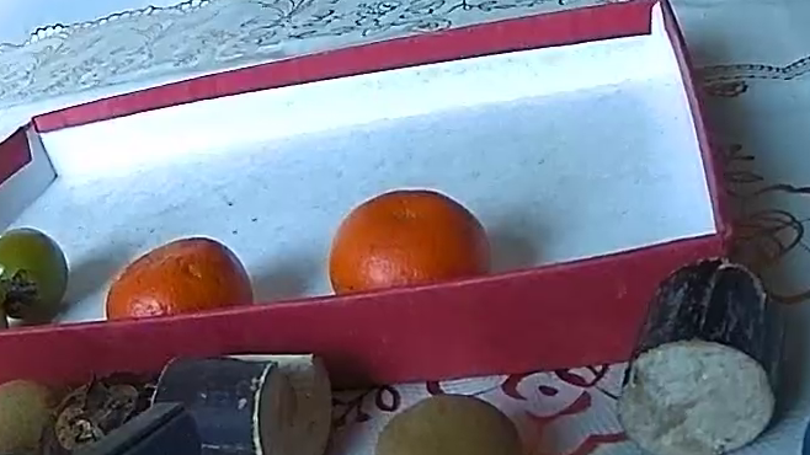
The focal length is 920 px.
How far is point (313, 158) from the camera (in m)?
0.37
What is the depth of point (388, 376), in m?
0.23
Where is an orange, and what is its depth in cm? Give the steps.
Location: (401, 239)
Edge pixels: (331, 247), (481, 227)
Apparent size = √((481 - 331)² + (247 - 227)²) = 151 px
Real size ≈ 4.1 cm
Depth = focal length × real size / apparent size = 920 × 4.1 / 151 = 25.0 cm
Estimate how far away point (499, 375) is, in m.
0.23
